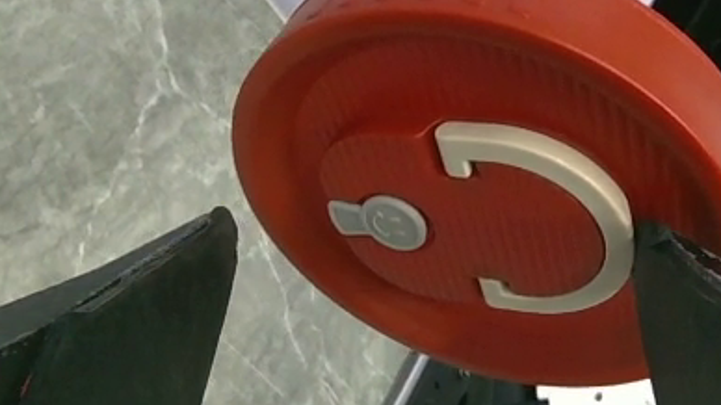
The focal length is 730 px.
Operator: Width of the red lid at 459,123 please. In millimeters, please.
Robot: Approx. 80 mm.
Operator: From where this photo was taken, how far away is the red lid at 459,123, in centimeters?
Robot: Approx. 13.7 cm.
